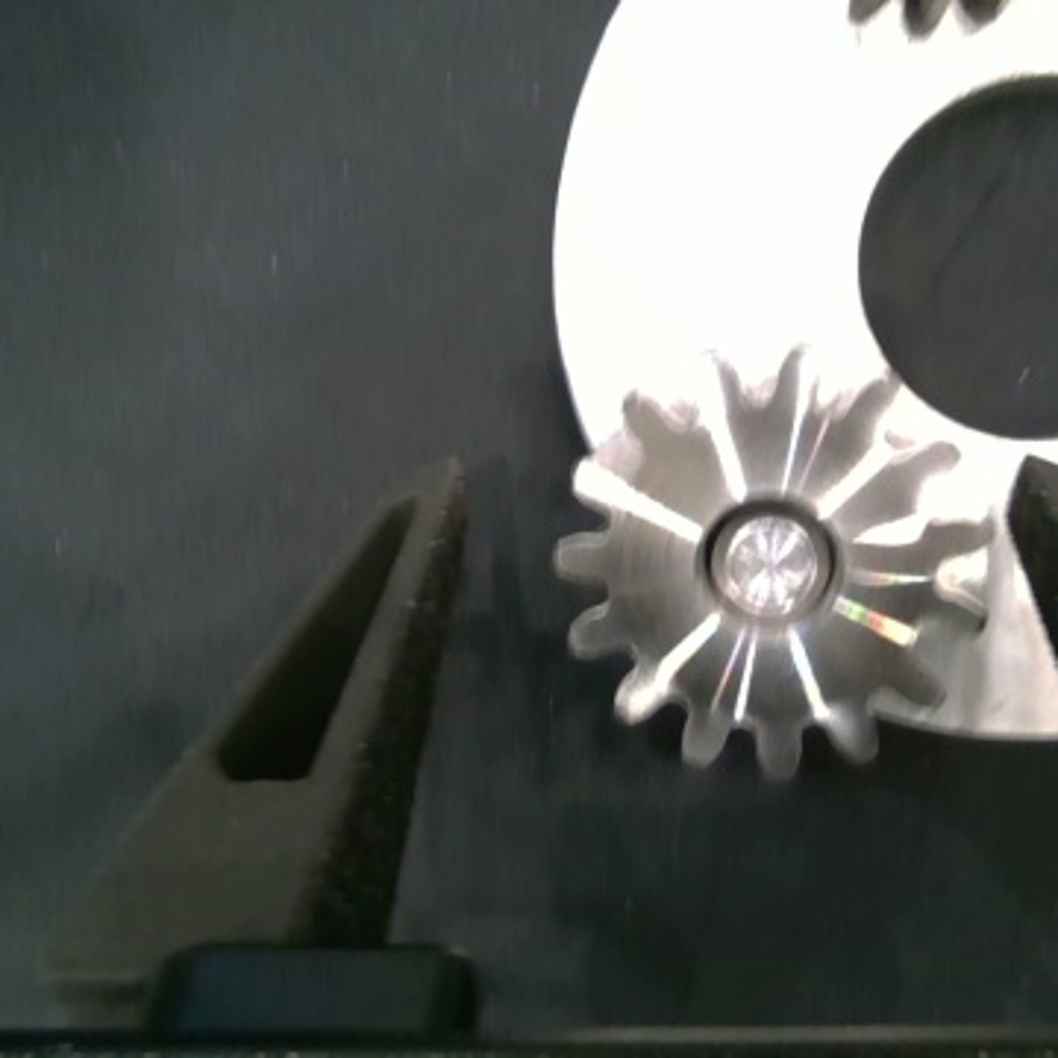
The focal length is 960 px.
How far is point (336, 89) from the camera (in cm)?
14.8
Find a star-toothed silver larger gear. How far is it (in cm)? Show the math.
Pixel: (771, 548)
Edges: (605, 523), (977, 612)
Span in the image = sqrt((977 - 605)**2 + (612 - 523)**2) = 382 px
Real span ~ 4.4 cm
Depth = focal length * real span / span in the image = 960 * 4.4 / 382 = 11.1 cm
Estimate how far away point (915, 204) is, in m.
0.138
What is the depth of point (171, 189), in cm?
15.4
